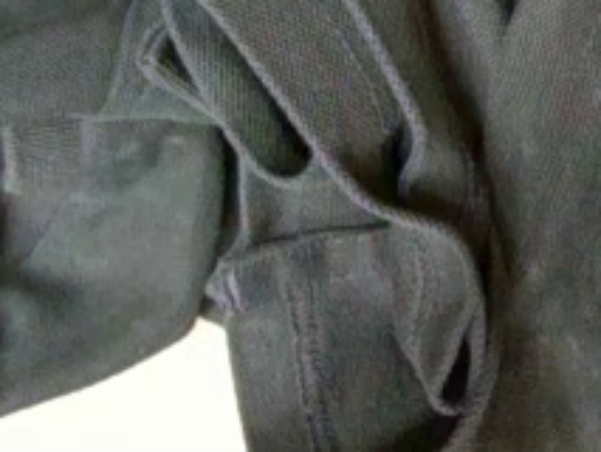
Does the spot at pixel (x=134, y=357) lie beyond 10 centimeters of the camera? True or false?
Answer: True.
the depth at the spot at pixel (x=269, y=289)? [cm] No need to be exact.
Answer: Approx. 21 centimeters.
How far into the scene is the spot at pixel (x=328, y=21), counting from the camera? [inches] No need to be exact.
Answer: Approx. 6 inches.
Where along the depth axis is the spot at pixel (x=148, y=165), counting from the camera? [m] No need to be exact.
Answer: Approx. 0.22 meters.
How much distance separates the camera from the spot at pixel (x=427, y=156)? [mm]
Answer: Approx. 145 millimeters.
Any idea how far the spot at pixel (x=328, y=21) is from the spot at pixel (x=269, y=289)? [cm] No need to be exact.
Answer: Approx. 8 centimeters.
